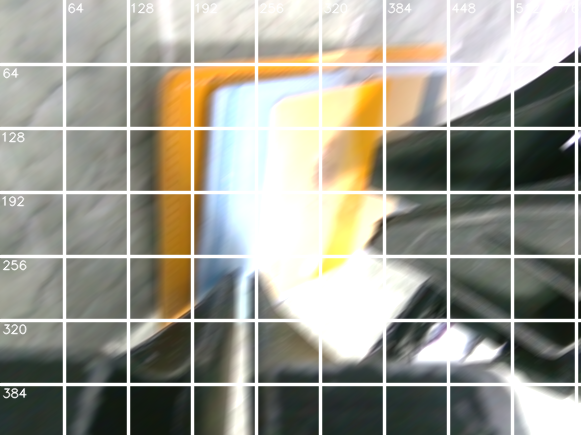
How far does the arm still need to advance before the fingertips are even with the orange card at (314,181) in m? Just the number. 0.032
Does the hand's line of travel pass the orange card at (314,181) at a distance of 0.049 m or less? Yep.
